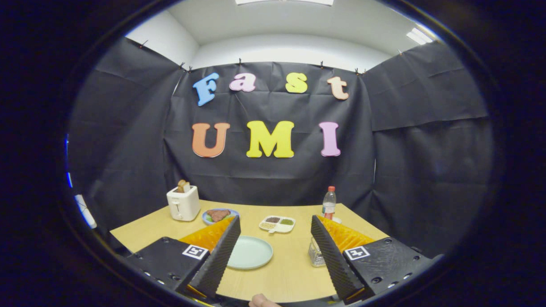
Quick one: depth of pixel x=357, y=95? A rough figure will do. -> Approximately 1.09 metres.
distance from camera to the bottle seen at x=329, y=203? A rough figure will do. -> 0.58 metres or so.
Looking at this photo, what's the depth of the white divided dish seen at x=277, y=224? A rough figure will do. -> 0.62 metres, roughly.
